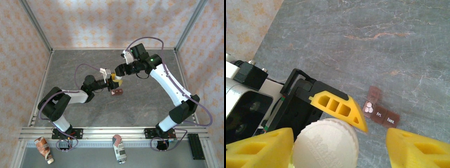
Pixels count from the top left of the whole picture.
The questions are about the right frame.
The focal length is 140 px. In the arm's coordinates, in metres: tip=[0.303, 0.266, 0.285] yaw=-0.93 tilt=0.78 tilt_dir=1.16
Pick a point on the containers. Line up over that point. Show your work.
Containers: at (381, 112)
Where the gripper would land: (339, 134)
Offset right in the picture ≈ -0.010 m, ignoring height (the point only appears right of the landing spot because of the viewpoint)
Offset up in the picture ≈ 0.011 m
Picture right, in the arm's axes = (cos(yaw), sin(yaw)) = (cos(-0.93), sin(-0.93)) = (0.598, -0.802)
Picture up, in the arm's axes = (-sin(yaw), cos(yaw)) = (0.802, 0.598)
Move = offset right * picture right + offset up * picture up = -0.010 * (0.598, -0.802) + 0.011 * (0.802, 0.598) = (0.003, 0.015) m
Target = tip + move = (0.303, 0.266) + (0.003, 0.015) = (0.306, 0.281) m
Distance to move = sqrt(0.003^2 + 0.015^2) = 0.015 m
Lined up already (within 0.02 m)? 0.015 < 0.02, so yes
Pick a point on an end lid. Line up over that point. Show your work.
End lid: at (374, 95)
Where the gripper would land: (339, 134)
Offset right in the picture ≈ -0.023 m, ignoring height (the point only appears right of the landing spot because of the viewpoint)
Offset up in the picture ≈ 0.052 m
Picture right, in the arm's axes = (cos(yaw), sin(yaw)) = (cos(-0.93), sin(-0.93)) = (0.598, -0.802)
Picture up, in the arm's axes = (-sin(yaw), cos(yaw)) = (0.802, 0.598)
Move = offset right * picture right + offset up * picture up = -0.023 * (0.598, -0.802) + 0.052 * (0.802, 0.598) = (0.028, 0.050) m
Target = tip + move = (0.303, 0.266) + (0.028, 0.050) = (0.331, 0.316) m
Distance to move = sqrt(0.028^2 + 0.050^2) = 0.057 m
Lined up already (within 0.02 m)? 0.057 >= 0.02, so no
